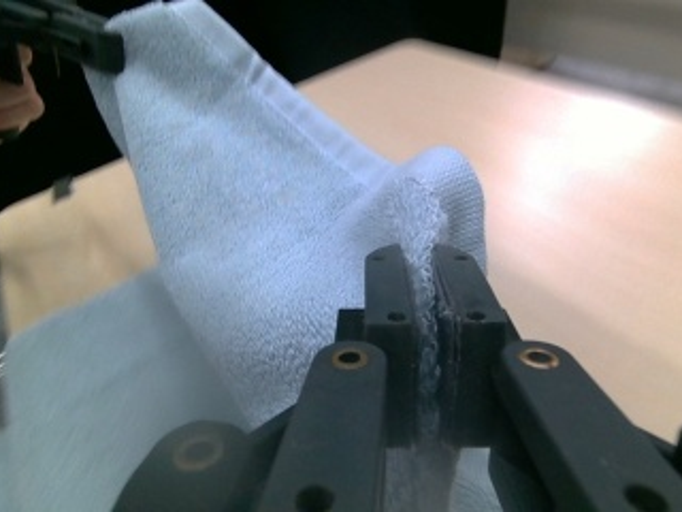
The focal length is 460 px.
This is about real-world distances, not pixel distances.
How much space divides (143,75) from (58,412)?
9.30 inches

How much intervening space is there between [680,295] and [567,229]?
0.318ft

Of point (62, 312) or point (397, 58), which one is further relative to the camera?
point (397, 58)

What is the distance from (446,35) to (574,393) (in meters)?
1.348

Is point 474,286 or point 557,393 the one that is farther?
point 474,286

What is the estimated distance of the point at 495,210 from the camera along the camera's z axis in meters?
0.407

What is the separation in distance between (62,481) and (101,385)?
0.223ft

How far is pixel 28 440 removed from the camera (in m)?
0.320

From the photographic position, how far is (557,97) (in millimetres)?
551

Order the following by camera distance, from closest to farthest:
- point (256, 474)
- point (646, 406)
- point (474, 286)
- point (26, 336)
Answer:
point (256, 474), point (474, 286), point (646, 406), point (26, 336)

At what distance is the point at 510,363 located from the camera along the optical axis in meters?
0.067

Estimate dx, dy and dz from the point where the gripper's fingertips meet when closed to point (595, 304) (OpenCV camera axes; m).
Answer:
(0.162, 0.027, 0.201)

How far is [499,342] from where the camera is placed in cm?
7.5

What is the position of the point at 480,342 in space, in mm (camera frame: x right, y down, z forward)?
(23, 14, 75)

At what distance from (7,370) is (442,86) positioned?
568 millimetres

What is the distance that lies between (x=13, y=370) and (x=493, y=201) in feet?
1.363

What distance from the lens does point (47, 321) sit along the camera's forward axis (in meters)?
0.406

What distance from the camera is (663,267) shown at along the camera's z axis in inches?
12.78

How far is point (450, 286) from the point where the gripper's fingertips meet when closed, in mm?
26

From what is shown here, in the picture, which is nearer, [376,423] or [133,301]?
[376,423]

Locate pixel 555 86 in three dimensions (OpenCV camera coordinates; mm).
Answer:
(274, -217, 571)

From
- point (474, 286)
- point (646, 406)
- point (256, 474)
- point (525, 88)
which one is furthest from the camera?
point (525, 88)

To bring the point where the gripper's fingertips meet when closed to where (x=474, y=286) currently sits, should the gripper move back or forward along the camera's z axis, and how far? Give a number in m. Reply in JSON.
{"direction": "back", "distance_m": 0.026}

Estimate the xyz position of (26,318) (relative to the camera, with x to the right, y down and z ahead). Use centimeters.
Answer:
(-27.0, 5.4, 41.8)

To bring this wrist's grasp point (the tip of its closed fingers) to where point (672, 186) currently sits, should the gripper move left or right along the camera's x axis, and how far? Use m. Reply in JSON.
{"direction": "right", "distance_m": 0.277}

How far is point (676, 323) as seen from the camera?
0.289 m

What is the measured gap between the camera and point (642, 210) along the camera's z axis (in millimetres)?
374
